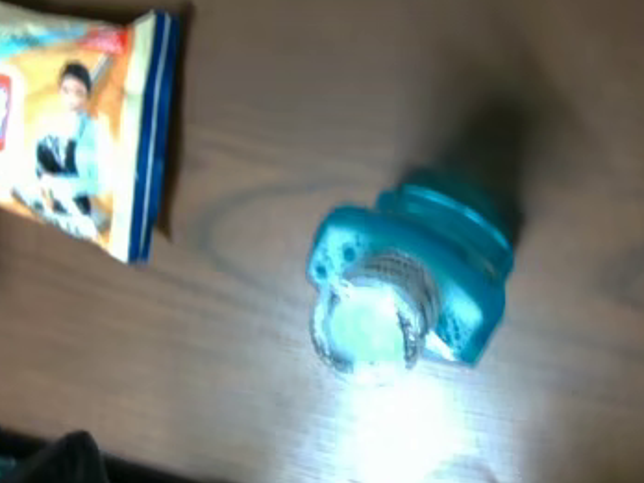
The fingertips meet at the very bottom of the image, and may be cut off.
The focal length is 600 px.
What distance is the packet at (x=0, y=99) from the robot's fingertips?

323 millimeters

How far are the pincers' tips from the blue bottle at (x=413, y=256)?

97 millimeters

